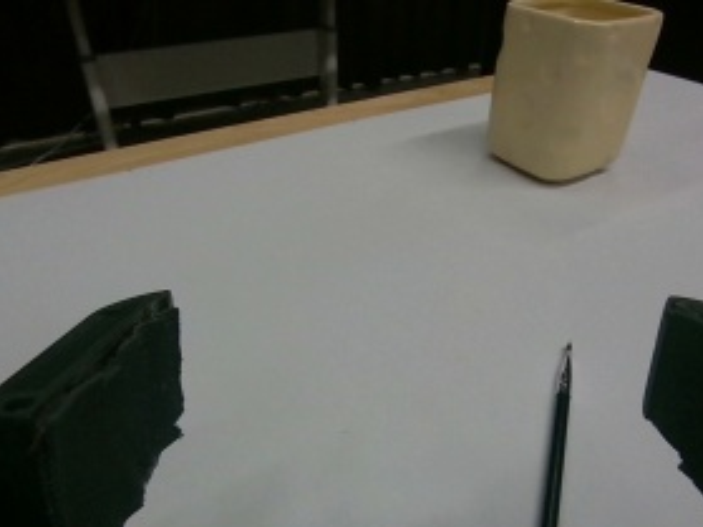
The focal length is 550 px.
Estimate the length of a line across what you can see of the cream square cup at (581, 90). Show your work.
Actual size ≈ 10.0 cm
Opposite edges: (495, 75), (636, 100)
Apparent size = √((636 − 495)² + (100 − 75)²) = 143 px
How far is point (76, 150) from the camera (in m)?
1.906
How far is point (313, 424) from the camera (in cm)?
22.3
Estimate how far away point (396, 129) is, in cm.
48.4
